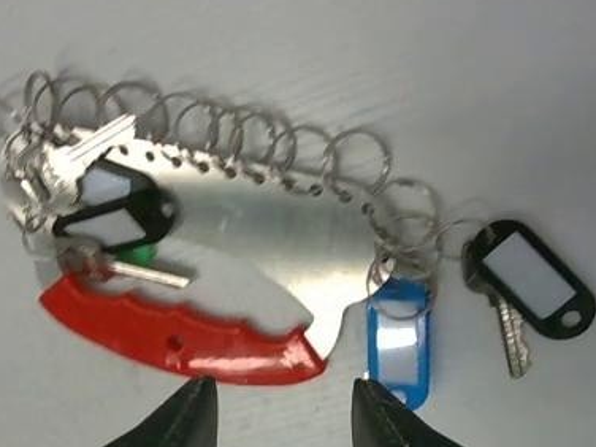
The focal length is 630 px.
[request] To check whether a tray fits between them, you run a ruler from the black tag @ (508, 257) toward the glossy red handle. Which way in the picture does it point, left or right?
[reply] Left.
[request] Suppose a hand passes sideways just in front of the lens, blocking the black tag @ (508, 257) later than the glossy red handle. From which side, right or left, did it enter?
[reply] Left.
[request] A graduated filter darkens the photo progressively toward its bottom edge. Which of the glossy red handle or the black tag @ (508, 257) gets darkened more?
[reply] The glossy red handle.
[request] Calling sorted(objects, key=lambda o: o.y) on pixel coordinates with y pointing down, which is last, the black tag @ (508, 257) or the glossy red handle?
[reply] The glossy red handle.
